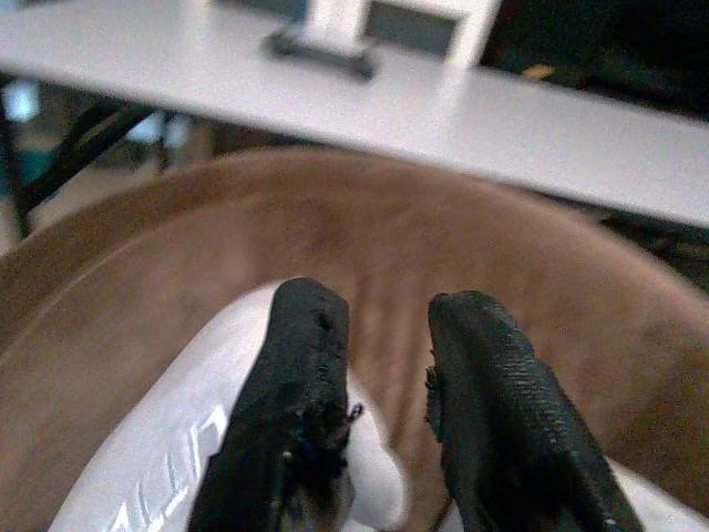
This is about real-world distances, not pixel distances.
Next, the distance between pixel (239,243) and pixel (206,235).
3.0 centimetres

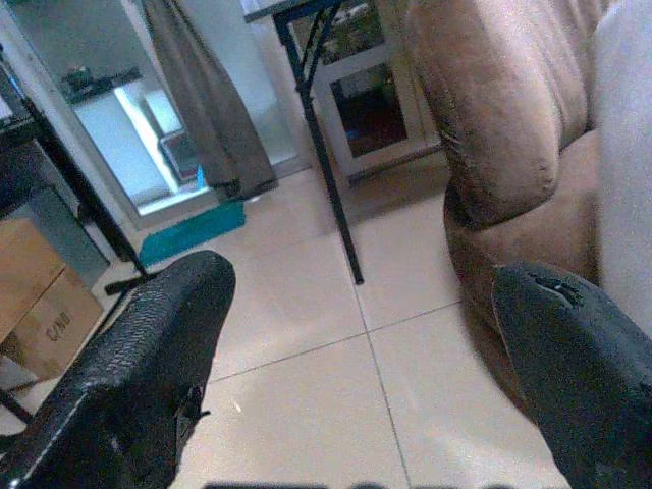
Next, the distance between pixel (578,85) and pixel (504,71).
26.3 centimetres

